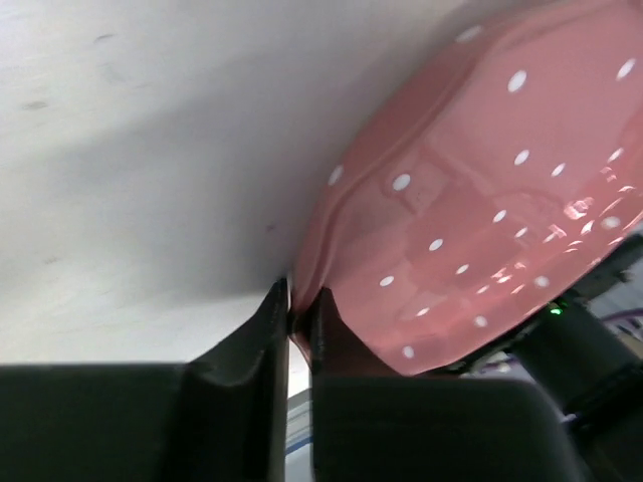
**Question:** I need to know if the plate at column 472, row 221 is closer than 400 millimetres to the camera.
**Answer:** yes

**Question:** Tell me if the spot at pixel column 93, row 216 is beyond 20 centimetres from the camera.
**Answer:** no

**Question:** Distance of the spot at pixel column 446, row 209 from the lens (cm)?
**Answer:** approximately 14.9 centimetres

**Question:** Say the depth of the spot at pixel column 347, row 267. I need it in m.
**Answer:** approximately 0.144 metres

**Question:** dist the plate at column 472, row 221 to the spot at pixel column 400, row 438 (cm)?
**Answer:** approximately 14.6 centimetres

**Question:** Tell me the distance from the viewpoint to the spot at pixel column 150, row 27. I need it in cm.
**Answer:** approximately 7.3 centimetres

